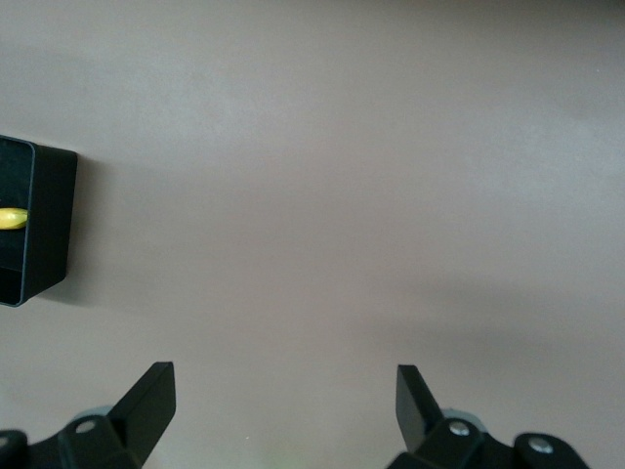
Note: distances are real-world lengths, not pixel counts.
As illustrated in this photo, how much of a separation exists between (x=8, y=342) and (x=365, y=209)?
0.670 metres

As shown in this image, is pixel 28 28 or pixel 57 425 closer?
pixel 28 28

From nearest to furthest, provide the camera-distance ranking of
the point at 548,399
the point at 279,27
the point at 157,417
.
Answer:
the point at 157,417 → the point at 279,27 → the point at 548,399

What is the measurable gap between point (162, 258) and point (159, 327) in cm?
12.2

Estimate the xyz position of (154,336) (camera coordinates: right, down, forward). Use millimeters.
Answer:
(-276, 173, 649)

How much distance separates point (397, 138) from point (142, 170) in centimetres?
40.8

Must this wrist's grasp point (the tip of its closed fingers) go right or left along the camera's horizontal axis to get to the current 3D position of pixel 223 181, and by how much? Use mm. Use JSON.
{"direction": "left", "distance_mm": 135}

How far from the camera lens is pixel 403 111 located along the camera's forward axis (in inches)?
22.37

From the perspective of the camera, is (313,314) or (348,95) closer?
(348,95)

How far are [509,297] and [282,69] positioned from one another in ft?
1.650

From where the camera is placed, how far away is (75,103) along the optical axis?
59.5cm

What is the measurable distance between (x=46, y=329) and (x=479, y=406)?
0.762 meters

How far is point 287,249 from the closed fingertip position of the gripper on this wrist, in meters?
0.450

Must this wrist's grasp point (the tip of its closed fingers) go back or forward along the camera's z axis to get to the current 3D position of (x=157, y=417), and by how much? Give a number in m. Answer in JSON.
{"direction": "back", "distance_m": 0.029}

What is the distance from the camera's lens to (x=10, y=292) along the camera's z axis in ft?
1.881

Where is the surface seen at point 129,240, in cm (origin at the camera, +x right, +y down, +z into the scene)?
(-30.8, 0.8, 62.5)

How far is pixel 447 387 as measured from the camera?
0.630 m

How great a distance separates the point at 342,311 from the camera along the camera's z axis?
62.1 cm

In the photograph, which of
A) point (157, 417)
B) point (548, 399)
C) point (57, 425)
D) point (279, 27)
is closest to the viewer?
point (157, 417)

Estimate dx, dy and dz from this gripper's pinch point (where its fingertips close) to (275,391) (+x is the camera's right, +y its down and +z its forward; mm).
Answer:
(-57, 208, 487)

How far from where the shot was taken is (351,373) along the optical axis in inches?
25.09

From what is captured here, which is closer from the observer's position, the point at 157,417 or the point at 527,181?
the point at 157,417

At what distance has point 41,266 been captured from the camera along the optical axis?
56.9cm

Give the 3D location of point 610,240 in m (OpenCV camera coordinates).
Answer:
(0.458, 0.007, 0.579)

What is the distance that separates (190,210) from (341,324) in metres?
0.308

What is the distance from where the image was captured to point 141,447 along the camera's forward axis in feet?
0.404

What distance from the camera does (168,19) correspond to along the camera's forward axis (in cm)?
56.7
